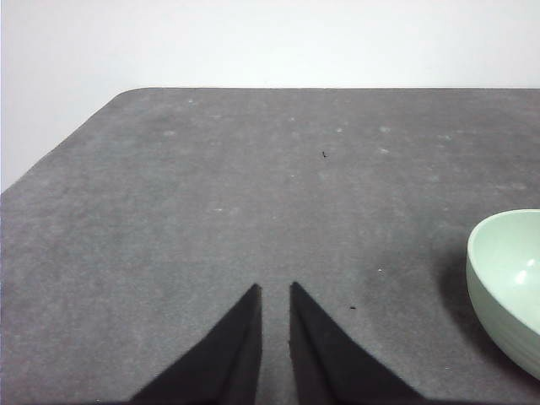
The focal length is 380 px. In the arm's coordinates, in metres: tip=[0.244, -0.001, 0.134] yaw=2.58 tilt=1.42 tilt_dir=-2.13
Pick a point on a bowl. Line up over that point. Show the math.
Bowl: at (510, 283)
Going straight down, the gripper lands: below the image
Gap right in the image ~ 0.158 m
Gap up in the image ~ 0.113 m
Image right, in the arm's axes = (cos(yaw), sin(yaw)) = (cos(2.58), sin(2.58)) = (-0.846, 0.533)
Image up, in the arm's axes = (-sin(yaw), cos(yaw)) = (-0.533, -0.846)
Move = gap right * image right + gap up * image up = 0.158 * (-0.846, 0.533) + 0.113 * (-0.533, -0.846) = (-0.194, -0.011) m
New position = tip + move = (0.244, -0.001) + (-0.194, -0.011) = (0.050, -0.012) m
Distance to move = sqrt((-0.194)**2 + (-0.011)**2) = 0.194 m
Lined up to begin with (within 0.02 m)? 0.194 >= 0.02, so no
